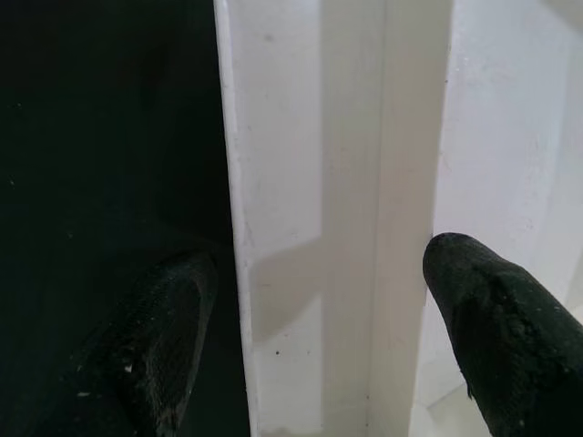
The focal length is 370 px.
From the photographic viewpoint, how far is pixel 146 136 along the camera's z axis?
119 millimetres

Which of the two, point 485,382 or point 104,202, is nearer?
point 485,382

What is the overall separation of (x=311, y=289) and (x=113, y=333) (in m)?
0.096

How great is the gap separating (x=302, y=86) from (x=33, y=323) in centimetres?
12.4

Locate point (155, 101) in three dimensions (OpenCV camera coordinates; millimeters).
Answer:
(-43, -35, 117)

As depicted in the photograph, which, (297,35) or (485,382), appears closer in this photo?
(485,382)

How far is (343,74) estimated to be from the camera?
5.18 inches

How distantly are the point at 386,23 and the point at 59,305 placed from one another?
0.149m

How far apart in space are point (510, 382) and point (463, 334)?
0.051ft

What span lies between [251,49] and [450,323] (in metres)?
0.097

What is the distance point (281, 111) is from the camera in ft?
0.419

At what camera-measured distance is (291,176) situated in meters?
0.135

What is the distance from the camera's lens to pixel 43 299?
0.415ft

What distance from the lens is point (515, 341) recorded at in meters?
0.063

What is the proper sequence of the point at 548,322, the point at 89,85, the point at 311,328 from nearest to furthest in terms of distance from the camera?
the point at 548,322, the point at 89,85, the point at 311,328

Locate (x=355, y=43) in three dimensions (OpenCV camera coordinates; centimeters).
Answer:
(2.2, -5.9, 12.9)

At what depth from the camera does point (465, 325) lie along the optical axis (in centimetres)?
7.7

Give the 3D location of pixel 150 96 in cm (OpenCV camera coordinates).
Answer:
(-4.4, -3.6, 11.6)

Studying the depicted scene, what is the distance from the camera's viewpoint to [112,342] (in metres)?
0.062

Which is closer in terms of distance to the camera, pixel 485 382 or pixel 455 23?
pixel 485 382

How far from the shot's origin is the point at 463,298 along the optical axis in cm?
7.9

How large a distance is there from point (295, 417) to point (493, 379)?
127 mm

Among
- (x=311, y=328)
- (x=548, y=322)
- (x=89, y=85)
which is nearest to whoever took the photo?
(x=548, y=322)
